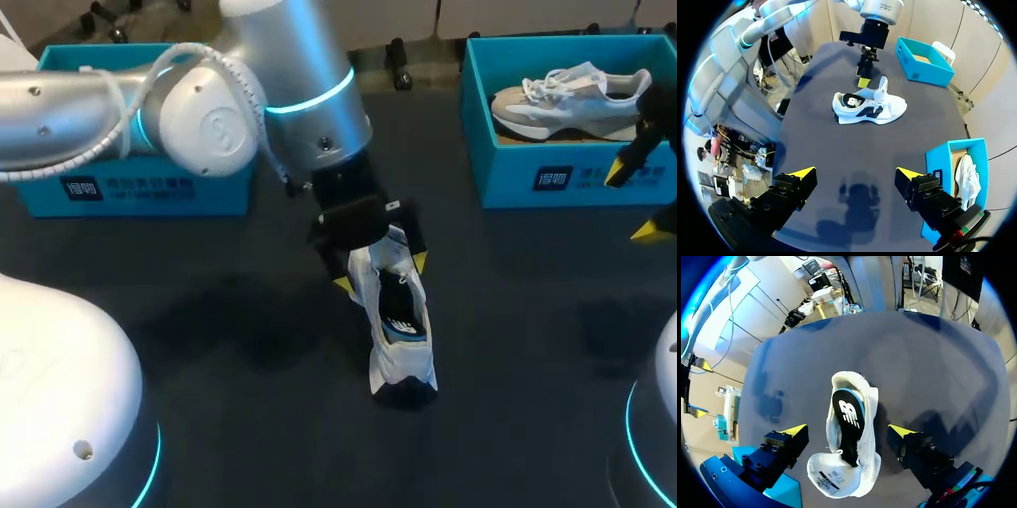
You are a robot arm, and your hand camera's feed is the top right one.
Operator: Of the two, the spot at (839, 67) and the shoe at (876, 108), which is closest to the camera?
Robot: shoe at (876, 108)
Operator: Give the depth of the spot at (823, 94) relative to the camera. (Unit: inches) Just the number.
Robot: 20.0
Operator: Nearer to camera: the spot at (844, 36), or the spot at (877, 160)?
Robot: spot at (844, 36)
